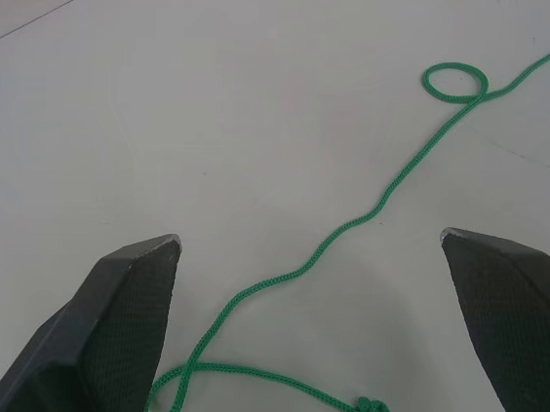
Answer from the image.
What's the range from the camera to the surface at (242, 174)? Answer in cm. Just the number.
16.4
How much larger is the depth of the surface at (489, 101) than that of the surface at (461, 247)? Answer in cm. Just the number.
8.5
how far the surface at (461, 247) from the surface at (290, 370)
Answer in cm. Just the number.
6.7
